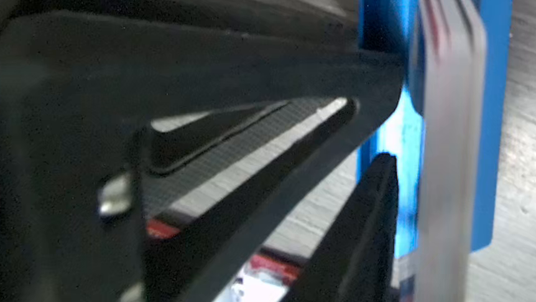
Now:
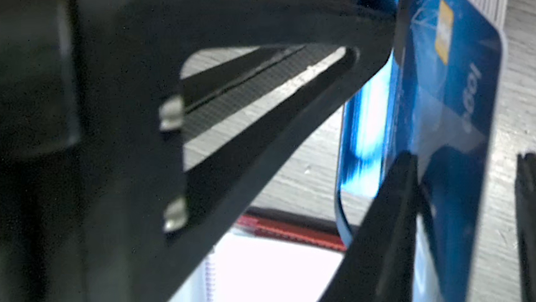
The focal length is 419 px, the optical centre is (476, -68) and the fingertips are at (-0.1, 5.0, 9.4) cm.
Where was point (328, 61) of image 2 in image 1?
[324, 112]
